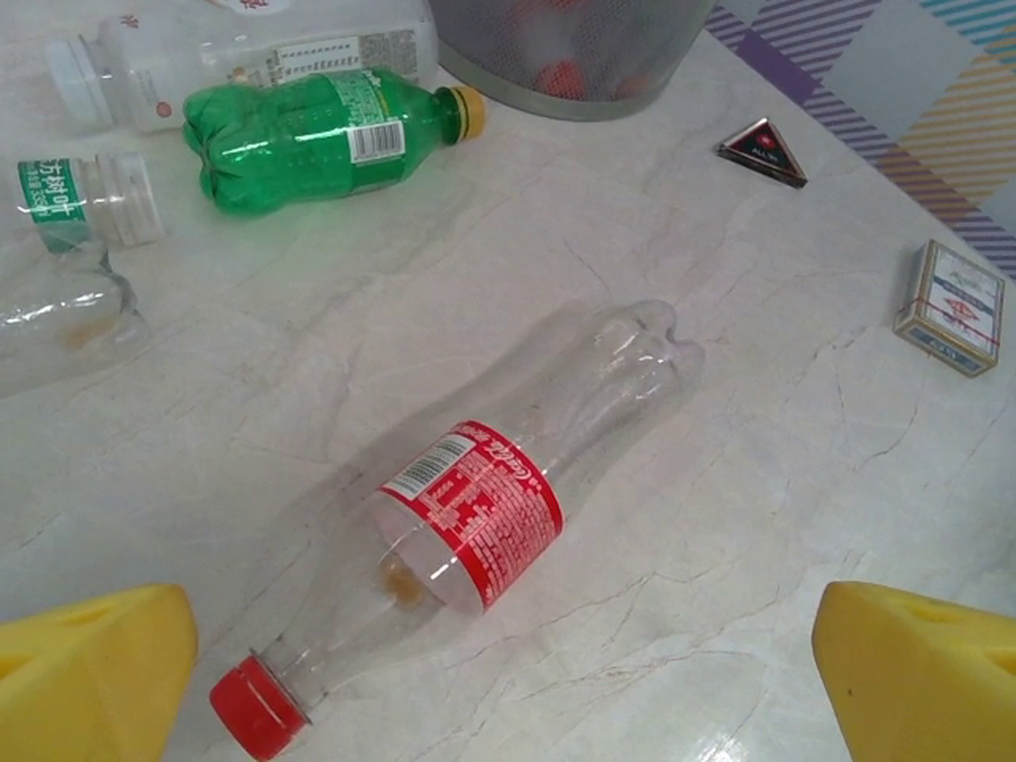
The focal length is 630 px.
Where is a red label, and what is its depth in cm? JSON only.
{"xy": [473, 484], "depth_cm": 22.3}
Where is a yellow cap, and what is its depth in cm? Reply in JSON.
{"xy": [470, 102], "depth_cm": 36.1}
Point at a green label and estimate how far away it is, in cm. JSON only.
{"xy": [54, 205], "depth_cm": 26.2}
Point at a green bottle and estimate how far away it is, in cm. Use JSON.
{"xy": [323, 135], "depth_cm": 30.6}
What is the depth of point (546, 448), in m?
0.24
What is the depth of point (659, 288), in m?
0.38
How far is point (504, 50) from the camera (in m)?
0.40
